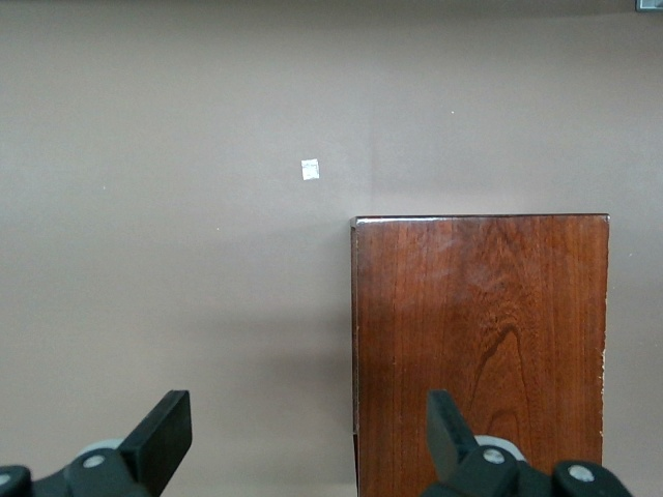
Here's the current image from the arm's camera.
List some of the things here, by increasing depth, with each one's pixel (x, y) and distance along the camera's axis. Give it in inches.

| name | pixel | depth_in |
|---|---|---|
| brown wooden box | [505, 315] | 16.0 |
| small white paper square | [310, 168] | 23.7 |

